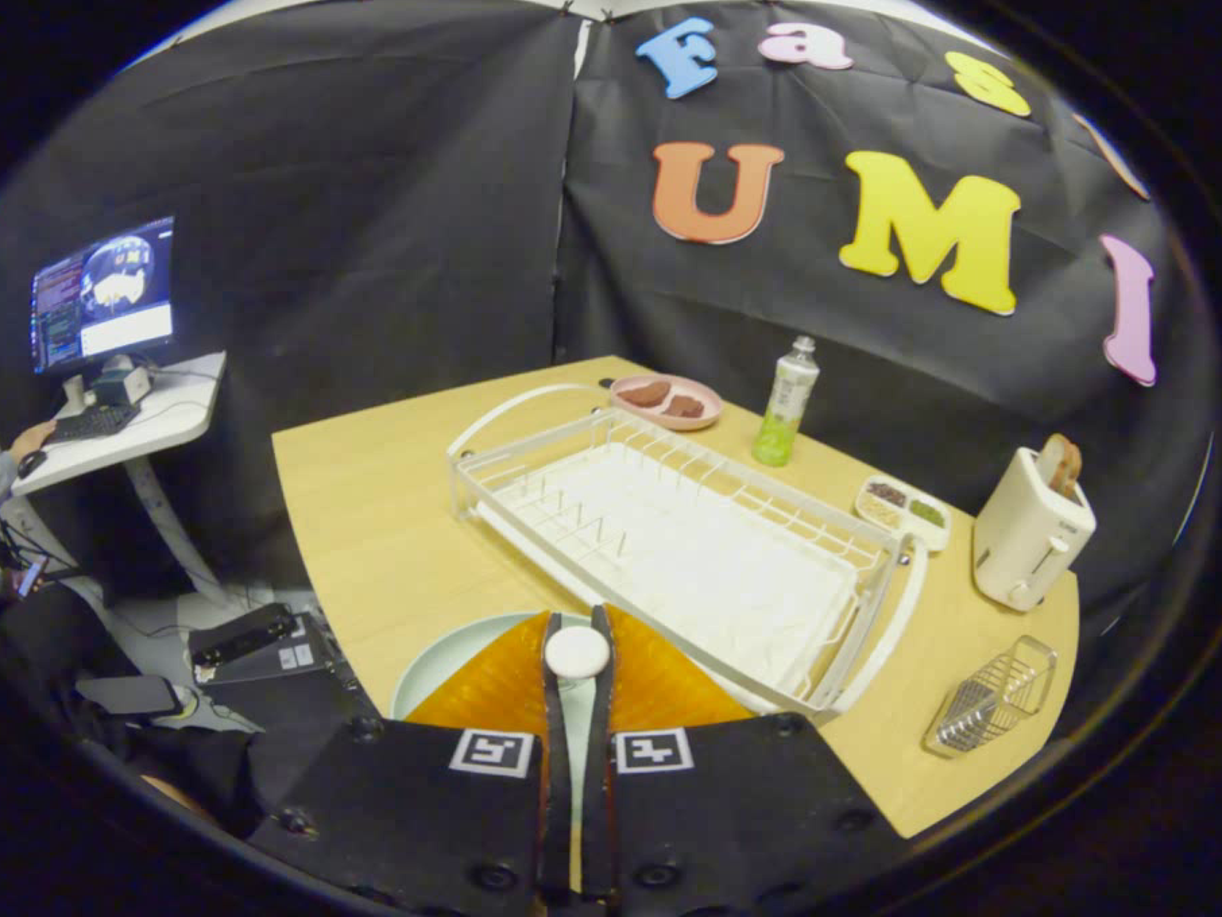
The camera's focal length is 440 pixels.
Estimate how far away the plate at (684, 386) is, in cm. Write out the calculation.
Physical size: about 20.1 cm
Opposite edges: (611, 387), (719, 414)
Size in pixels = sqrt((719 - 611)^2 + (414 - 387)^2) = 111 px
Depth = focal length * physical size / size in pixels = 440 * 20.1 / 111 = 79.7 cm
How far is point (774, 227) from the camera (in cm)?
69.9
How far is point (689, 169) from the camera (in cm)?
76.4
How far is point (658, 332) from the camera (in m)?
0.978
